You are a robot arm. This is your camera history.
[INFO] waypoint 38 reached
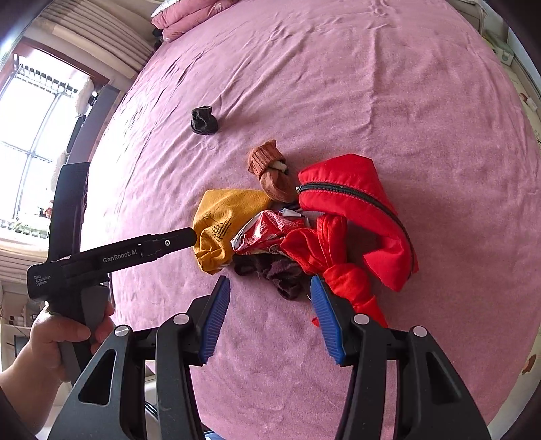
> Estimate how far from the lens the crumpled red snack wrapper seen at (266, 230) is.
234mm
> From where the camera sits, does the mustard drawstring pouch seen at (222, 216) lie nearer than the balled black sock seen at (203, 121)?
yes
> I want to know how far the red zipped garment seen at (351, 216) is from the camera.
142mm
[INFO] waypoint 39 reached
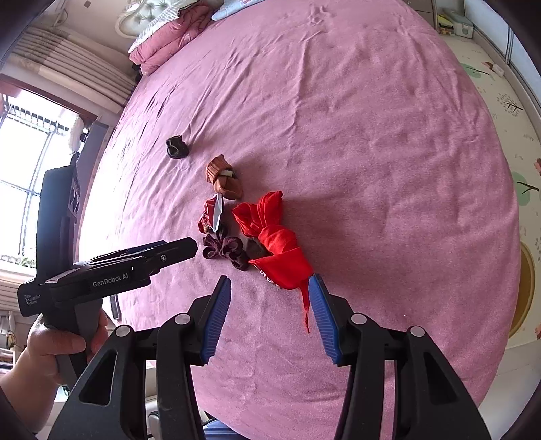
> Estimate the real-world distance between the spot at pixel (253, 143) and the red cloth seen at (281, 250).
223mm
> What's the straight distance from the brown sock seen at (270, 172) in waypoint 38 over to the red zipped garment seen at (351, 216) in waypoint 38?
138mm
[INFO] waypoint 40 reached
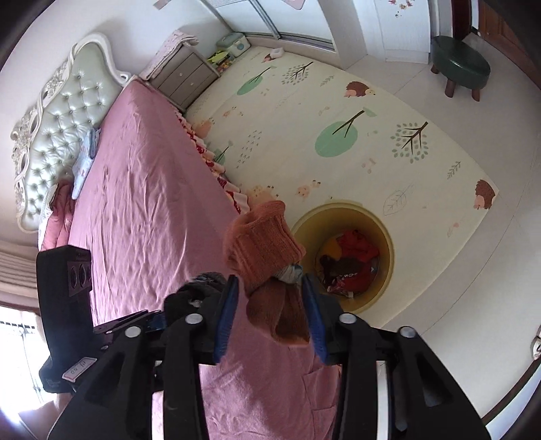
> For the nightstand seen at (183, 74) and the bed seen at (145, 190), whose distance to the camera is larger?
the nightstand
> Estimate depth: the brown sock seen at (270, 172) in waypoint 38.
252mm
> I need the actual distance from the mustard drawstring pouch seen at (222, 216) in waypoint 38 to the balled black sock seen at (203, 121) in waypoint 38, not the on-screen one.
200mm
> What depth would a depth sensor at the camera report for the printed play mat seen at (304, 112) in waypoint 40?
906mm
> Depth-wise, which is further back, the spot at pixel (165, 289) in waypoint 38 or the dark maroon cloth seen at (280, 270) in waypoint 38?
the spot at pixel (165, 289) in waypoint 38
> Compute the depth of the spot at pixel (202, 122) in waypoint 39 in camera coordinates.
469mm
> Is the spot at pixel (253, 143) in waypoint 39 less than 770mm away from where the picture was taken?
yes
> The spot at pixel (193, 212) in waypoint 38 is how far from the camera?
347mm
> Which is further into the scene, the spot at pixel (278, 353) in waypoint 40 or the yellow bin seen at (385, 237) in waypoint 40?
the yellow bin seen at (385, 237) in waypoint 40
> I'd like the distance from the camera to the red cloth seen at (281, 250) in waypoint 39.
239mm
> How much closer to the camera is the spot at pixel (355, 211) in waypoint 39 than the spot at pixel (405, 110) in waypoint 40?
425mm
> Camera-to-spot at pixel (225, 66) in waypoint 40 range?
1330mm
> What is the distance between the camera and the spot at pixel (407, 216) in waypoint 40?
632mm
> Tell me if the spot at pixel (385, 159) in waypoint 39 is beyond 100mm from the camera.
yes
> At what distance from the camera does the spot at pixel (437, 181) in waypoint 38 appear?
186mm
